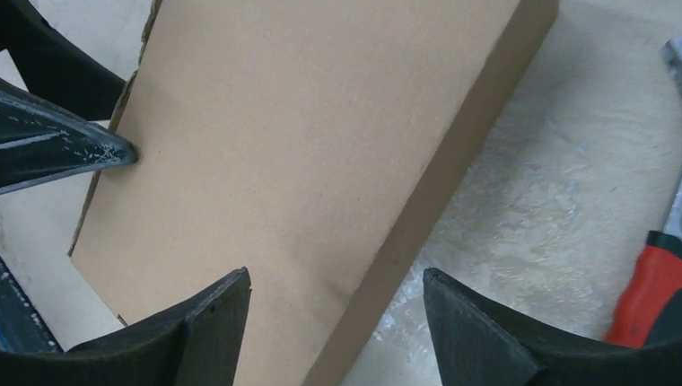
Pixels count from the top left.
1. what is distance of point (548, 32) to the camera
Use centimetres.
18.4 centimetres.
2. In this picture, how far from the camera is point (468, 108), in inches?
5.8 inches.
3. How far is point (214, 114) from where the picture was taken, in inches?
7.8 inches.
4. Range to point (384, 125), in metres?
0.155 metres.
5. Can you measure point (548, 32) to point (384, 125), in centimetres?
9.9 centimetres.
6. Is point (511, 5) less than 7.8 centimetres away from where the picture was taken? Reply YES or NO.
NO.
